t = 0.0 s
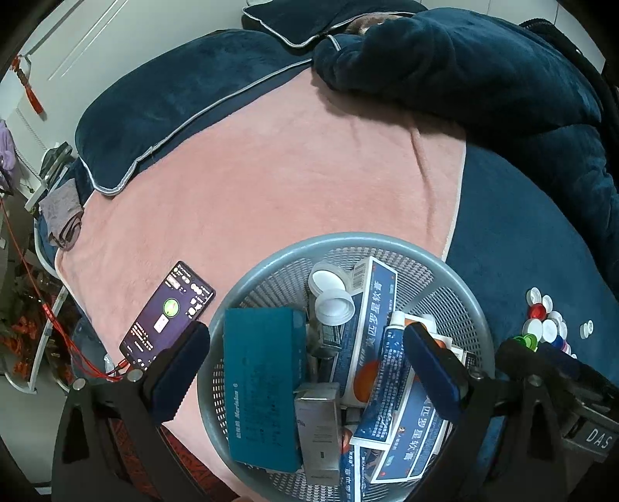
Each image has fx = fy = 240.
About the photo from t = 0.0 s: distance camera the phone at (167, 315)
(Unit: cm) The phone at (167, 315) sits about 24.2 cm away.
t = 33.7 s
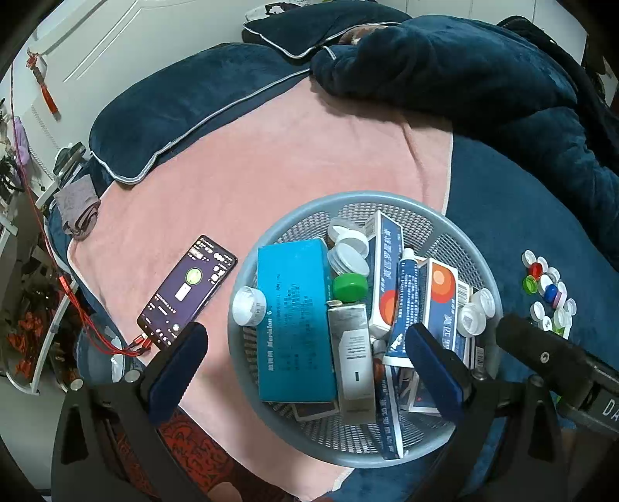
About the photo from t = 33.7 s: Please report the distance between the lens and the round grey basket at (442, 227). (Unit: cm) Roughly 22.3 cm.
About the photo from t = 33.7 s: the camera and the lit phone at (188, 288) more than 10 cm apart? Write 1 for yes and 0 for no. 1
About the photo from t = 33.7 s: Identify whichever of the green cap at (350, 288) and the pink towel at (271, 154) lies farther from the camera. The pink towel, I'd say.
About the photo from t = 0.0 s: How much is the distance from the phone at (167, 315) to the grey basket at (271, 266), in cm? About 16.1 cm, straight-line.
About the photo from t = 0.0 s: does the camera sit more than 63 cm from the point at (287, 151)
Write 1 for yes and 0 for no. 0
